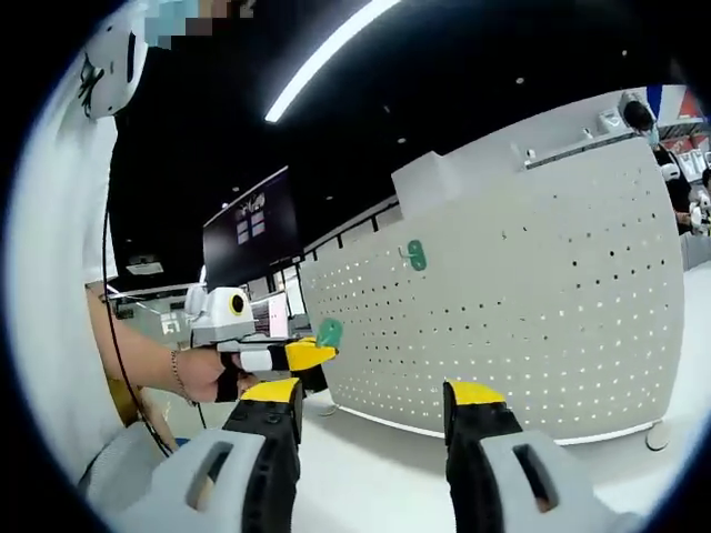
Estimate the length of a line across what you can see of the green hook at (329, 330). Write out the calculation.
Actual size: about 2.9 cm
Opposite edges: (327, 346), (332, 318)
Size in pixels = sqrt((332 - 327)^2 + (346 - 318)^2) = 28 px
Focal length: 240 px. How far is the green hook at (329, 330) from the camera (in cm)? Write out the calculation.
Distance = focal length * actual size / size in pixels = 240 * 2.9 / 28 = 24.9 cm
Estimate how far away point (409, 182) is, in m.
2.96
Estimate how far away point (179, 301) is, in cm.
369.7
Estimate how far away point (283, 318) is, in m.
0.81
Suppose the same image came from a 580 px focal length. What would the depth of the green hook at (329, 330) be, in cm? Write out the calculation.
Distance = focal length * actual size / size in pixels = 580 * 2.9 / 28 = 60.1 cm
